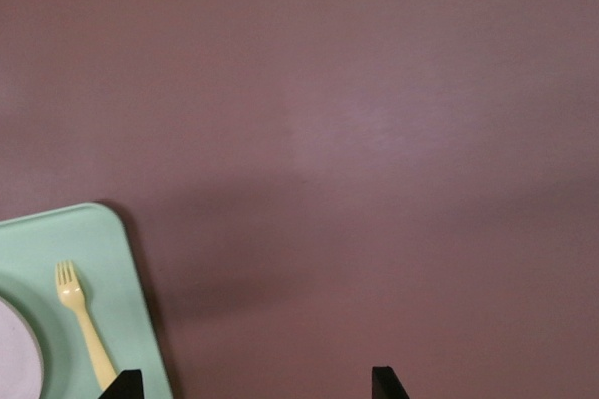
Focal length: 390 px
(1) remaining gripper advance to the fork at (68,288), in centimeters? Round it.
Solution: 25
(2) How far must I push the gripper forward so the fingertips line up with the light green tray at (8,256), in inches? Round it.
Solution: 10
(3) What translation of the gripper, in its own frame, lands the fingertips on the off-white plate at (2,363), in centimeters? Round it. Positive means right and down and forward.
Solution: (-30, 12, 26)
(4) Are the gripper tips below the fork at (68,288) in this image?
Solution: yes
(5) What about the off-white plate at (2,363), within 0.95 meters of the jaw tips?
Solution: yes
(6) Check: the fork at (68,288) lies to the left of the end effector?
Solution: yes
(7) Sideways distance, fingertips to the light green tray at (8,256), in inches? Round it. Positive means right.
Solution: -11
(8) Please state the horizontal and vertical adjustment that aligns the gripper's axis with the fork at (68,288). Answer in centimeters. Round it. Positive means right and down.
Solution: (-22, 3)
